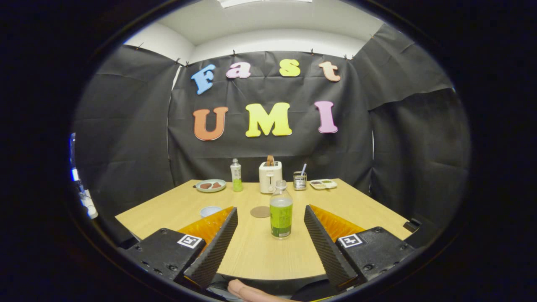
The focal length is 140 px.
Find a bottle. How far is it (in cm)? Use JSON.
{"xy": [281, 209], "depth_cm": 30.0}
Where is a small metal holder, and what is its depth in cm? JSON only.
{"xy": [299, 180], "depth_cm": 71.9}
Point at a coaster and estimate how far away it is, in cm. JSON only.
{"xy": [260, 212], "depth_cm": 48.5}
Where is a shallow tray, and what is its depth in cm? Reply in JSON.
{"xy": [323, 184], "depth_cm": 73.5}
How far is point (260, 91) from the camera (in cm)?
98.8
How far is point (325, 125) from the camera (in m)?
0.951
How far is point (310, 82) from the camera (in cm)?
96.8
